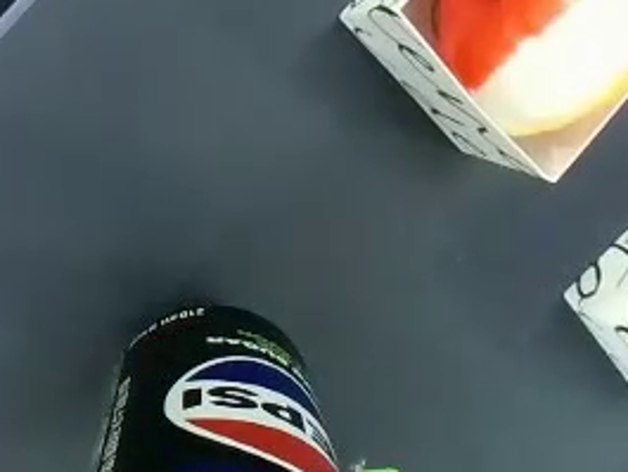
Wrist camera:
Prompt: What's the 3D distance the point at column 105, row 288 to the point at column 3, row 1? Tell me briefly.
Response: Looks like 3.1 inches.

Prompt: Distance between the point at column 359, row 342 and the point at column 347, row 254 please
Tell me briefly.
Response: Roughly 1.0 inches.

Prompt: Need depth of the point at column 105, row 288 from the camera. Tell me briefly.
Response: The point at column 105, row 288 sits about 8.7 inches away.

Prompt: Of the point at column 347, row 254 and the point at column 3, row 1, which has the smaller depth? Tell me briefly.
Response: It looks like the point at column 3, row 1 is nearer.

